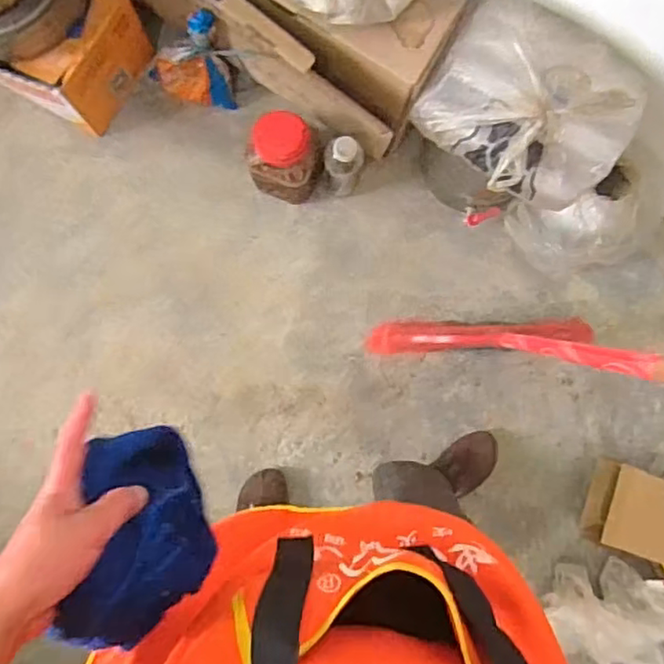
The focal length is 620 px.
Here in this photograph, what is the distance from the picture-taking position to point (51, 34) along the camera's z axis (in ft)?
3.22

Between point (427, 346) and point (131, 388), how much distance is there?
0.55 meters

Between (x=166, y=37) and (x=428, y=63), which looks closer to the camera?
(x=428, y=63)

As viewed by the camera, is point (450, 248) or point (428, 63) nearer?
point (428, 63)

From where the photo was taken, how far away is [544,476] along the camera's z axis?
3.944 ft

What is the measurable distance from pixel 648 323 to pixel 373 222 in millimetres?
586

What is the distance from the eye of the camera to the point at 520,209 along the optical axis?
45.58 inches

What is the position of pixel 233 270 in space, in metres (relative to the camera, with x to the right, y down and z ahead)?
(-0.186, -0.118, 1.174)

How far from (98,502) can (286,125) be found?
741mm

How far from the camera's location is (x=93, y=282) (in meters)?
1.17

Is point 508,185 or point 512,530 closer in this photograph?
point 508,185

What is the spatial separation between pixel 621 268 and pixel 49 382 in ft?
3.62

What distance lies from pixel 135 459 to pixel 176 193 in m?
0.82

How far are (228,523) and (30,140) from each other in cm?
87.2

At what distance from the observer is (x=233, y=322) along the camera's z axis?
1.17 meters

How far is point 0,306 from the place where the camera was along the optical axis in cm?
115.9

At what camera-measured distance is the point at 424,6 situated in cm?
83.3

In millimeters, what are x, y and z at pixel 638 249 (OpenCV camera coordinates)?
(594, -159, 1162)

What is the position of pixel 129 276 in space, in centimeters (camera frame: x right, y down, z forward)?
(-37.6, -10.5, 116.8)

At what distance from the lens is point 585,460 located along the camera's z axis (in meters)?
1.20

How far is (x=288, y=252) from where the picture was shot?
118.0 centimetres
